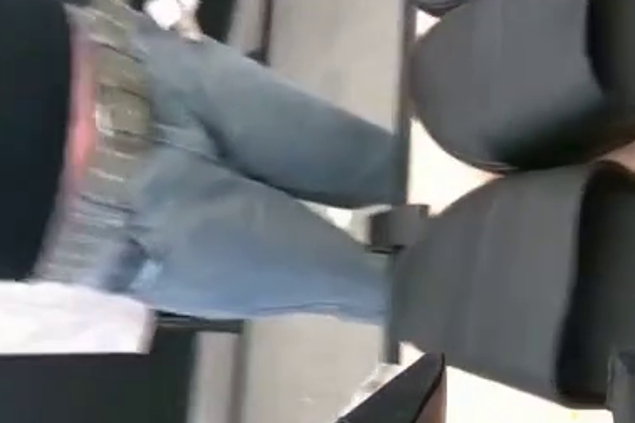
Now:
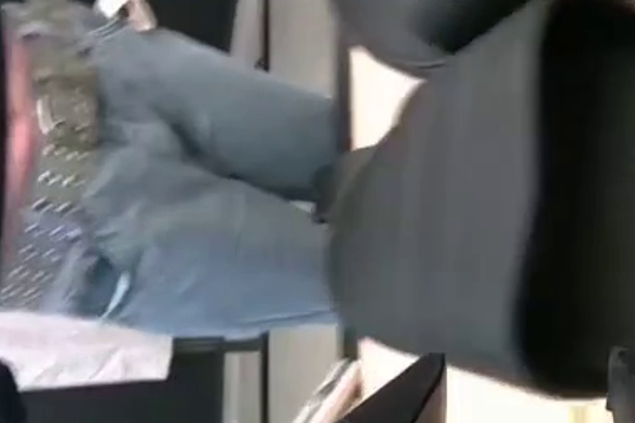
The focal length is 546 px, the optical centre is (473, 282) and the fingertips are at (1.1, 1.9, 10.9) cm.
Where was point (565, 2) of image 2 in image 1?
[598, 172]
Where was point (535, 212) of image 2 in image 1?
[573, 288]
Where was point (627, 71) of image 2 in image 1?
[630, 207]
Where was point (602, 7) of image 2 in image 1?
[622, 178]
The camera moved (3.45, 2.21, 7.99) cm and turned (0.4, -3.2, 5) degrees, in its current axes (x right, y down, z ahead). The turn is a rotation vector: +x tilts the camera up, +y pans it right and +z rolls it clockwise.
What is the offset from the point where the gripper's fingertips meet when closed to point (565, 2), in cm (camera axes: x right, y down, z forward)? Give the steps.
In image 1: (598, 172)
Lens distortion: small
Corrected for the turn = (598, 172) rotated by (-0.4, 3.2, -5) degrees = (620, 163)
Parallax in y = 163 - 2 = 161 px
Pixels from centre = 163 - 282 = -119 px
Depth = (focal length * move down - pixels from centre * move ahead) / parallax = (546 * 2.21 - (-119) * 7.99) / 161 = (1206.66 - (-950.81)) / 161 = 2157.47 / 161 = 13.4 cm
Right of the camera = (x - centre x) * depth / focal length = (565 - 473) * 13.4 / 546 = 2.3 cm
Down from the camera = (y - centre y) * depth / focal length = (2 - 282) * 13.4 / 546 = -6.9 cm
Offset = (right, down, depth) - fingertips = (2.3, -6.9, 13.4) - (1.1, 1.9, 10.9) = (1.2, -8.8, 2.5) cm
If I closed now, would that point be between the fingertips? no
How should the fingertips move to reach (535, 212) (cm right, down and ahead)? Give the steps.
In image 1: (573, 288)
Lens distortion: small
Corrected for the turn = (573, 288) rotated by (-0.4, 3.2, -5) degrees = (605, 282)
Parallax in x = 605 - 535 = 70 px
Pixels from centre = 605 - 473 = 132 px
Depth = (focal length * move right - pixels from centre * move ahead) / parallax = (546 * 3.45 - 132 * 7.99) / 70 = (1883.7 - 1054.68) / 70 = 829.02 / 70 = 11.8 cm
Right of the camera = (x - centre x) * depth / focal length = (535 - 473) * 11.8 / 546 = 1.3 cm
Down from the camera = (y - centre y) * depth / focal length = (212 - 282) * 11.8 / 546 = -1.5 cm
Offset = (right, down, depth) - fingertips = (1.3, -1.5, 11.8) - (1.1, 1.9, 10.9) = (0.2, -3.4, 0.9) cm
If I closed now, would that point be between the fingertips? no
